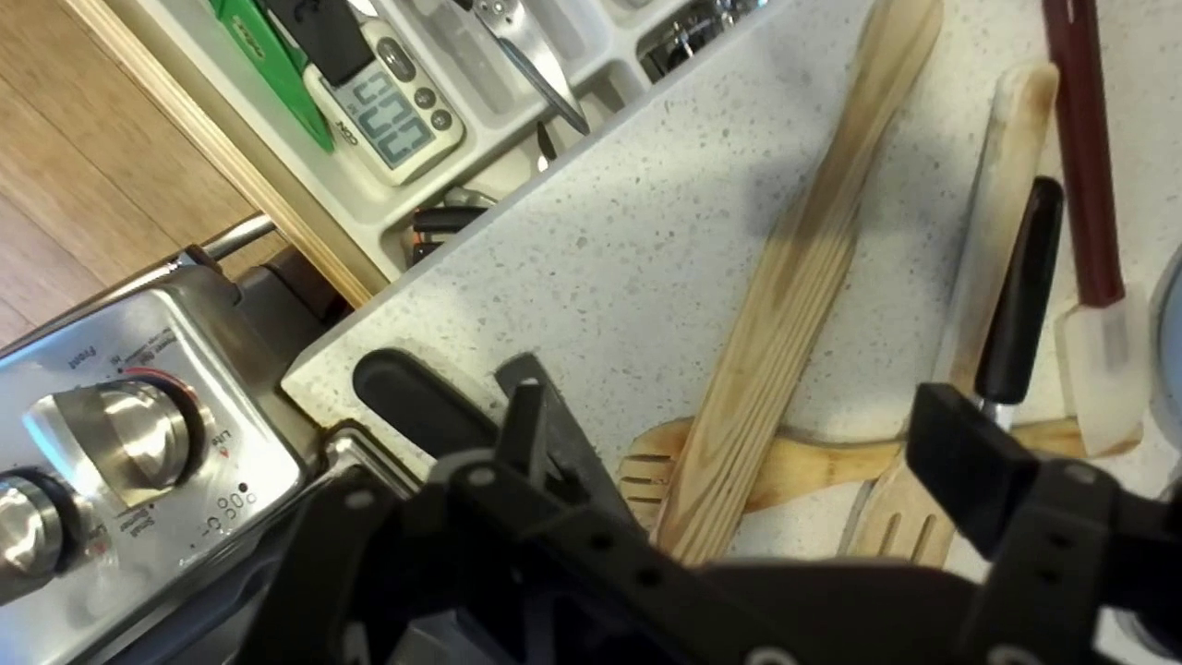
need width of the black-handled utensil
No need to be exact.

roughly 0.02 m

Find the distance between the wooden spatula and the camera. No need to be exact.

roughly 0.36 m

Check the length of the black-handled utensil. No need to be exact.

roughly 0.11 m

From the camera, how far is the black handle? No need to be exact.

roughly 0.29 m

